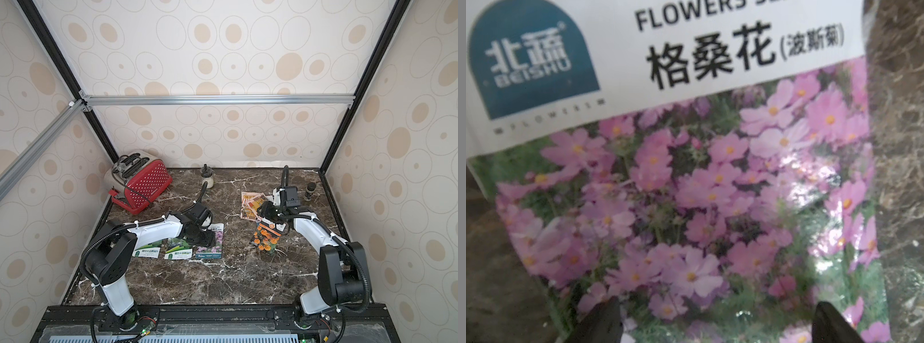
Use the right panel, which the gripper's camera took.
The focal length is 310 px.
Input: Gripper-to-pink flower packet at pixel (681, 158) alignment offset, please.
Output: 8 millimeters to the left / 48 millimeters up
Input: Determine the axial distance between the fingertips and the pink flower packet at pixel (681, 158).
Output: 12 millimeters
